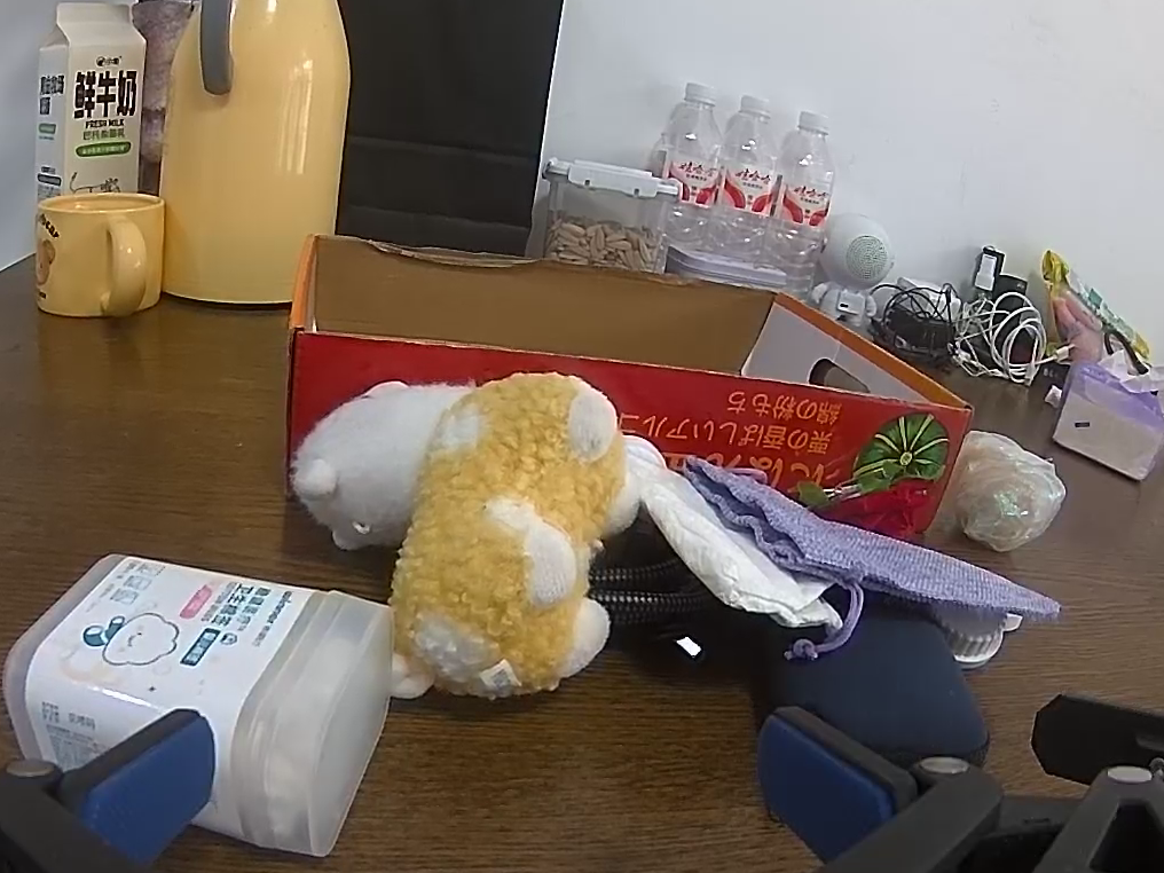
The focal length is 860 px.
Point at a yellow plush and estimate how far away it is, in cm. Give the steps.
Location: (522, 481)
Endpoints: (412, 519), (589, 560)
Span in the image = √((589 − 412)² + (560 − 519)²) = 182 px
Physical span ≈ 5.1 cm
Depth = focal length × physical span ÷ span in the image = 860 × 5.1 ÷ 182 = 24.1 cm
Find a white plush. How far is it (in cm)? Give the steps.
Location: (356, 466)
Endpoints: (332, 534), (401, 382)
Span in the image = √((401 − 332)² + (534 − 382)²) = 167 px
Physical span ≈ 5.9 cm
Depth = focal length × physical span ÷ span in the image = 860 × 5.9 ÷ 167 = 30.4 cm
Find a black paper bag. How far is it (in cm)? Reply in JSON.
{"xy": [451, 16], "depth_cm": 65.0}
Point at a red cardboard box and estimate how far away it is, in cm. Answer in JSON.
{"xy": [433, 306], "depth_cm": 55.2}
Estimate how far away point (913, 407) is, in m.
0.373
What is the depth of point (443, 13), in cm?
65.0
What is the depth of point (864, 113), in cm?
80.5
